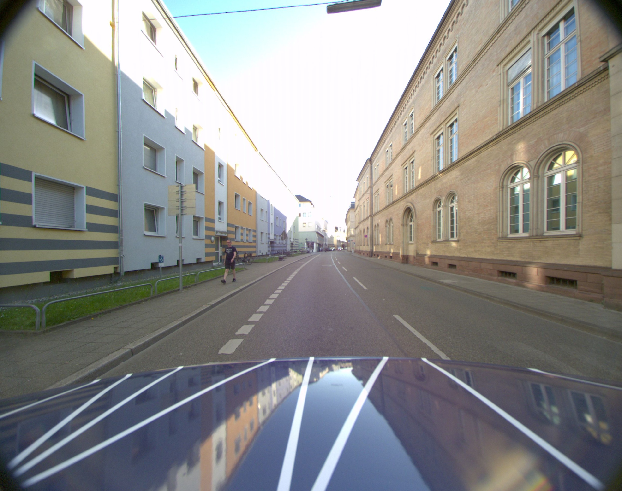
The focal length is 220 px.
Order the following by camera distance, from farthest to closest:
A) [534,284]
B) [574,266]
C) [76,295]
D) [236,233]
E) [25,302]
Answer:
[236,233] > [534,284] > [76,295] > [574,266] > [25,302]

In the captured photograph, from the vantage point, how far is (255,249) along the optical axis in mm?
23696

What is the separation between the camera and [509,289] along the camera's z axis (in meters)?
7.97

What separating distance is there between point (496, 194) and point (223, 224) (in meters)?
15.8

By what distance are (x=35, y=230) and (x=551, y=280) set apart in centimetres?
1466

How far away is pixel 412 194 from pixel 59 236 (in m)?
19.0

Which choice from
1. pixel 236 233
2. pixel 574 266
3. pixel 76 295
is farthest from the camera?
pixel 236 233

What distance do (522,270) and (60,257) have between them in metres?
14.4

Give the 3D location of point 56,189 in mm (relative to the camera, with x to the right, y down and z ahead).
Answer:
(-7260, -1647, 6201)

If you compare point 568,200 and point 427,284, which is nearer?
point 568,200

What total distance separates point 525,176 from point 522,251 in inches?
107

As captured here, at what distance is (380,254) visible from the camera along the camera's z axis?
2676 cm

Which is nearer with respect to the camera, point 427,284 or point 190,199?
point 190,199

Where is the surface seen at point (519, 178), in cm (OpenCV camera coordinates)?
(793, -265, 837)

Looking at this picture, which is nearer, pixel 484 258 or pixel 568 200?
pixel 568 200

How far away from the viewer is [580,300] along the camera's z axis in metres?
5.84

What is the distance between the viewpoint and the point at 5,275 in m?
4.94

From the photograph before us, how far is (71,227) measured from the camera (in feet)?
21.5

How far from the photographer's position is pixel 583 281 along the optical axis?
585 cm

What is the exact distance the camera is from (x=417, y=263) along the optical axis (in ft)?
53.0

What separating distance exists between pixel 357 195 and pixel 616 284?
145ft

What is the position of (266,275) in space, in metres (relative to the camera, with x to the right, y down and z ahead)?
(-2.59, 1.55, 12.45)

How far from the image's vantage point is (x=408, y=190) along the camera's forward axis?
59.1 feet
